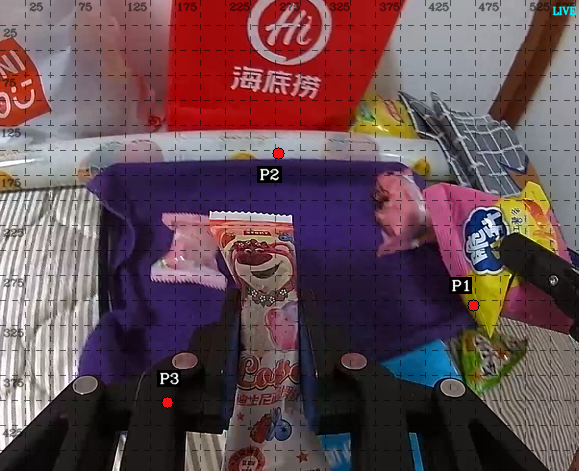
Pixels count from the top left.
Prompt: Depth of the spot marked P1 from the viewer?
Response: About 0.166 meters.

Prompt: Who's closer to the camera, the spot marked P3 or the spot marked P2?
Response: The spot marked P3.

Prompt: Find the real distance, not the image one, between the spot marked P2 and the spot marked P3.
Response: About 0.282 meters.

